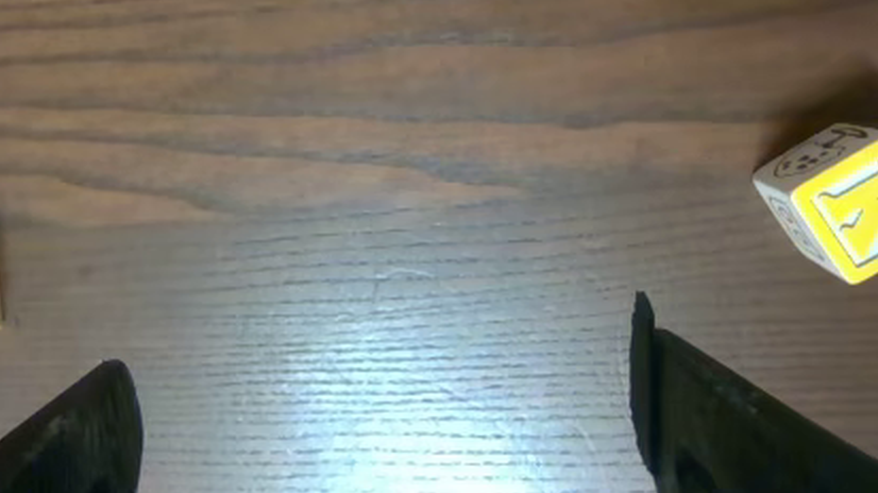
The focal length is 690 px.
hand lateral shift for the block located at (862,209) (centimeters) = right: 12.8
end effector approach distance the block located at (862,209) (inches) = 3.3
